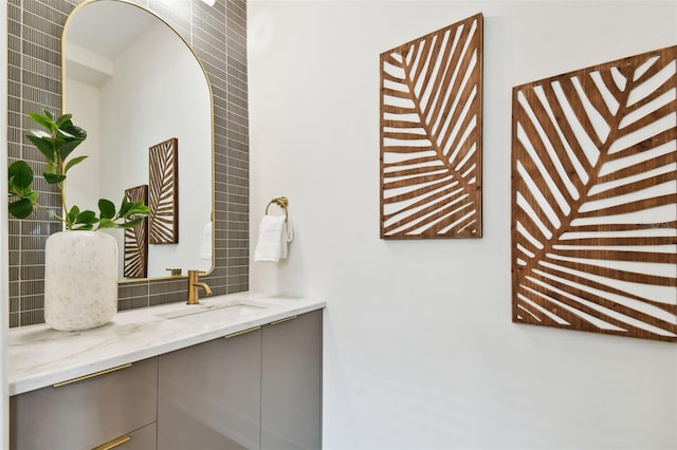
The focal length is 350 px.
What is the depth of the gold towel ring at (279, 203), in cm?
187.7
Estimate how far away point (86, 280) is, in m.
1.118
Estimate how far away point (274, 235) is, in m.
1.794
